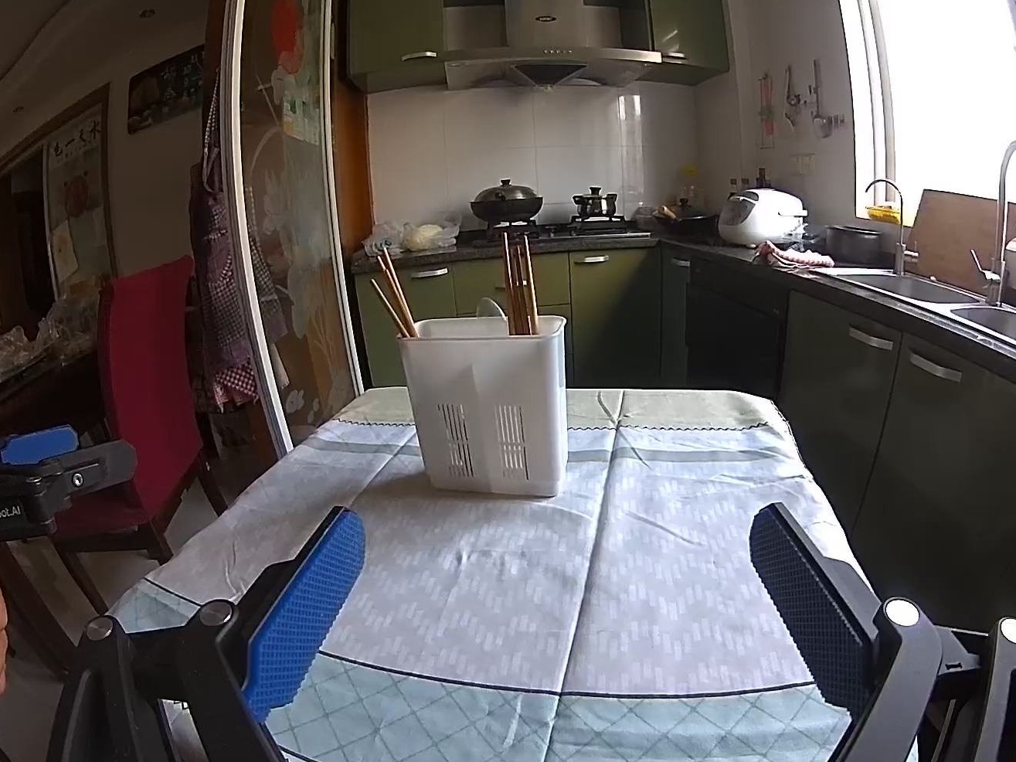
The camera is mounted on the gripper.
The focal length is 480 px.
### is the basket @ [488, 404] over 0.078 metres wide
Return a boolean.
True

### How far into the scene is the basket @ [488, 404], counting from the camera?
0.404 metres

